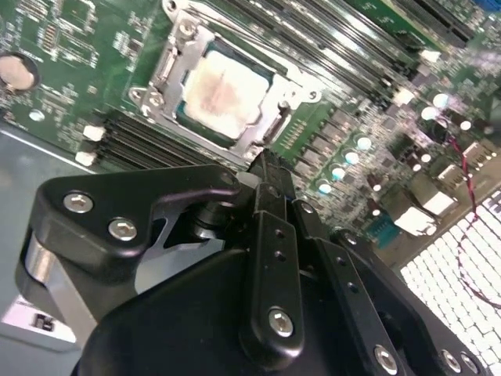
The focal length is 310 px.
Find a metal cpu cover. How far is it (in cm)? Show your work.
Location: (236, 98)
Endpoints: (160, 60), (277, 137)
Apparent size = sqrt((277 - 160)^2 + (137 - 60)^2) = 140 px
Physical size: about 8.3 cm
Depth = focal length * physical size / apparent size = 310 * 8.3 / 140 = 18.4 cm
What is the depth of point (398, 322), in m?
0.09
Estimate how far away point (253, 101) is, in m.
0.18
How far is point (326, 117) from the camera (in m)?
0.20
